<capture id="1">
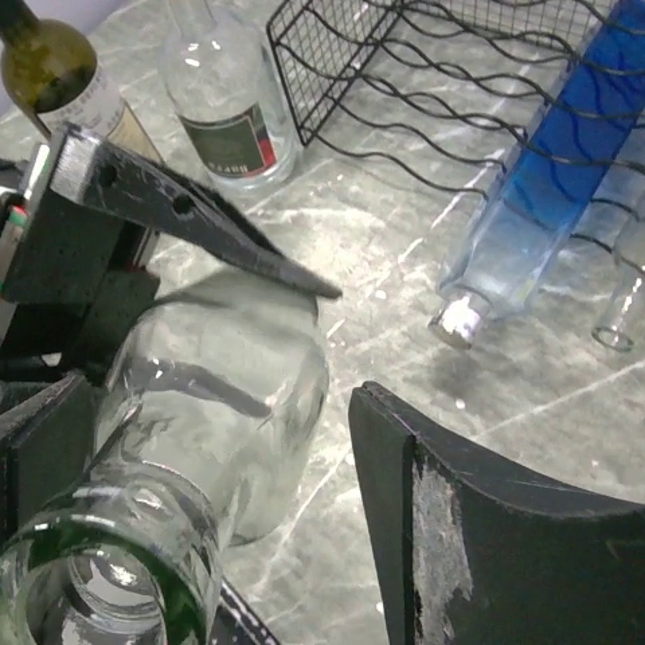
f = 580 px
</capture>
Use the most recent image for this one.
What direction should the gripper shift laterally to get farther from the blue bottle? left
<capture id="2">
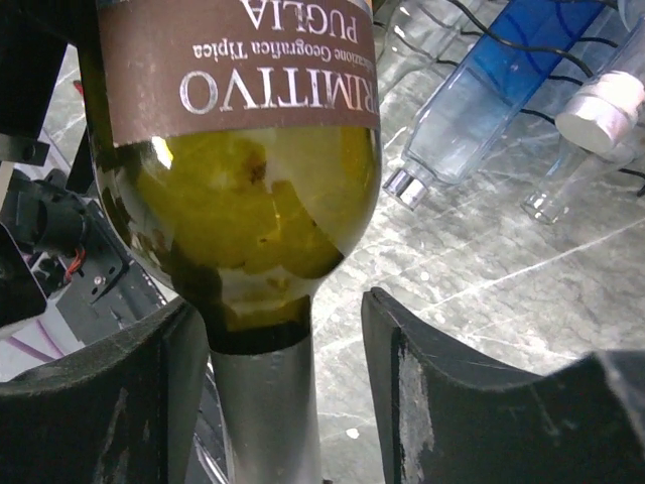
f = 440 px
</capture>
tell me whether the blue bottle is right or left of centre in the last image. right
